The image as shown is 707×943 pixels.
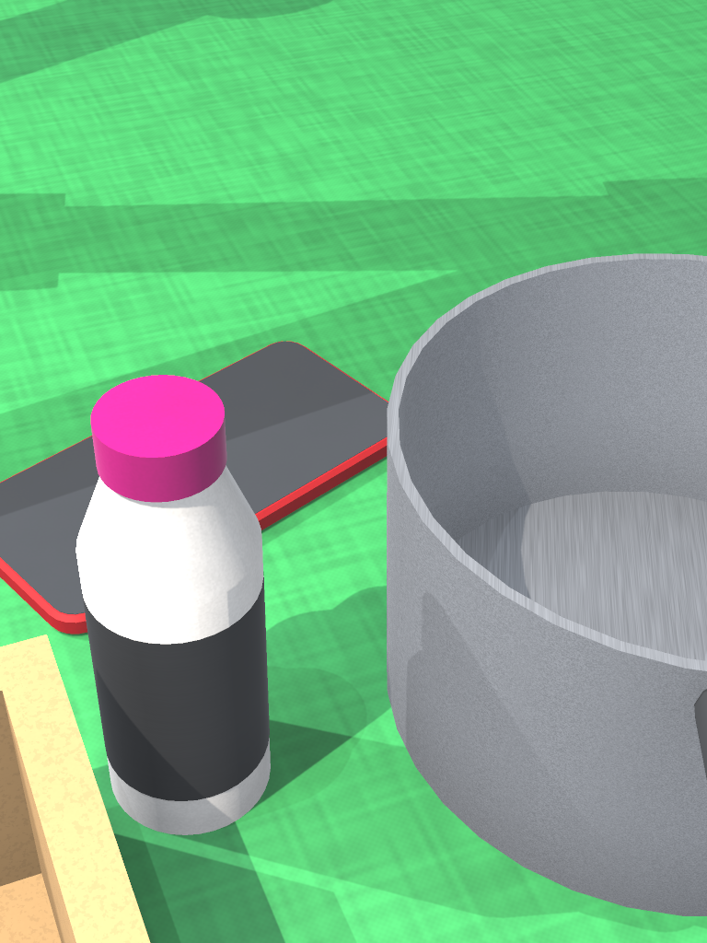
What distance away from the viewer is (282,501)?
0.486 meters

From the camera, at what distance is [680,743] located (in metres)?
0.332

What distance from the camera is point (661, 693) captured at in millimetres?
323

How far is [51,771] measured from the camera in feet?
1.040

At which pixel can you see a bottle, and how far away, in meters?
(175, 610), 0.338 meters

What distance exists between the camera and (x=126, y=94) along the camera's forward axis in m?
0.726

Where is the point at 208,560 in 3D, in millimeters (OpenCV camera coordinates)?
(-33, 20, 337)

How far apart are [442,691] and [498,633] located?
0.136 ft

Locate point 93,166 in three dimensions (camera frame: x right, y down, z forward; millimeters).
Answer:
(-119, -140, 670)

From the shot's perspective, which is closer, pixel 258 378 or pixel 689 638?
pixel 689 638

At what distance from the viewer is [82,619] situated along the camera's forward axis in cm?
44.4

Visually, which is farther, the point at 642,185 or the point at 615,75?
the point at 615,75

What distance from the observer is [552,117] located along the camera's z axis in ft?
2.340

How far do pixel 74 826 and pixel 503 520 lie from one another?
0.217 m

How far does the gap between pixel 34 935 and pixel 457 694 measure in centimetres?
12.2

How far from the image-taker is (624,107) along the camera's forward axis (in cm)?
72.2

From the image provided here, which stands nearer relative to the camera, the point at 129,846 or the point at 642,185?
the point at 129,846
